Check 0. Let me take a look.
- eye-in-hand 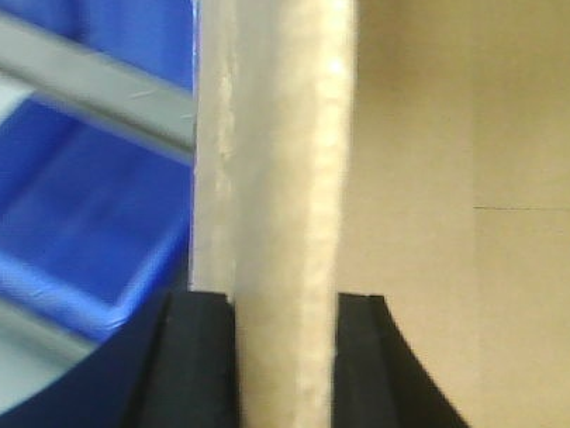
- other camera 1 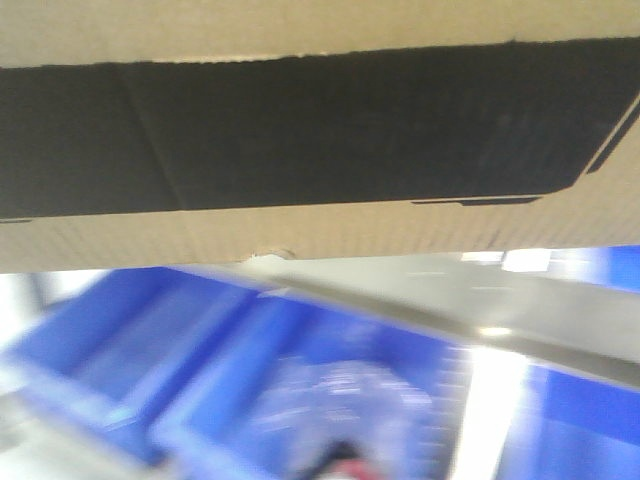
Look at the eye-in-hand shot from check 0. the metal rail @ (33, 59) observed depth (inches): 27.1
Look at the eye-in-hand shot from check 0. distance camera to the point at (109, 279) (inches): 42.6
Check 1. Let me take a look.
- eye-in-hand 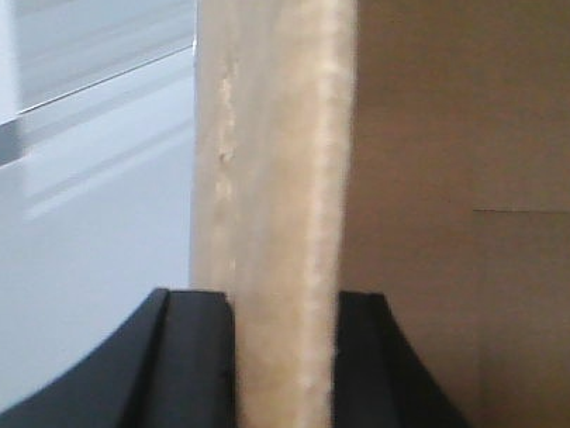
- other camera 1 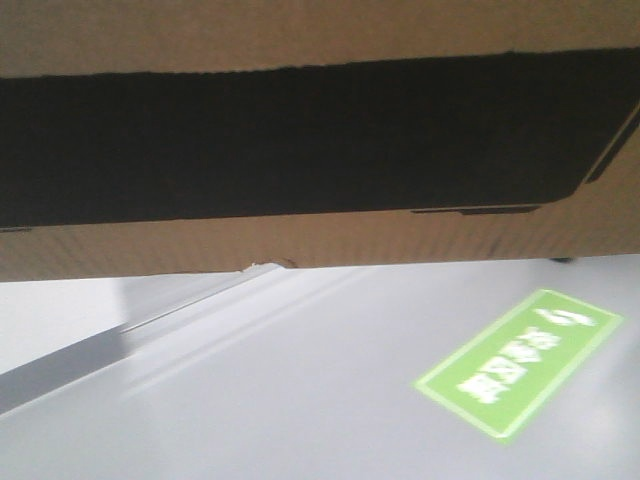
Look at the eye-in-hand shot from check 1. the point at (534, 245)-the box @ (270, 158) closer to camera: box @ (270, 158)
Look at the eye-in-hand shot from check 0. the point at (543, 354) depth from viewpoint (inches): 12.9
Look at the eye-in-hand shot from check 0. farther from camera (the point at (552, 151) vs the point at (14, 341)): point at (14, 341)
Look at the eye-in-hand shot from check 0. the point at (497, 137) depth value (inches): 13.3
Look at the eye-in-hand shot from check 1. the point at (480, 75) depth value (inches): 14.0
